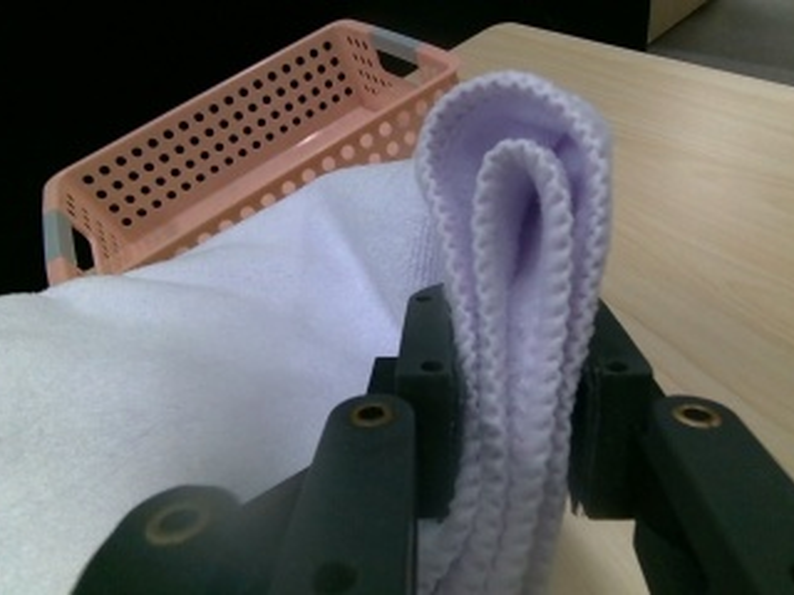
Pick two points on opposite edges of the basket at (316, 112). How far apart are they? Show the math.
Physical span ~ 31.3 cm
Edge pixels: (43, 229), (449, 56)
Apparent span = sqrt((449 - 43)**2 + (229 - 56)**2) = 441 px
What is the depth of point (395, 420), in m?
0.069
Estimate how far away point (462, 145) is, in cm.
9.1
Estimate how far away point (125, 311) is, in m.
0.138
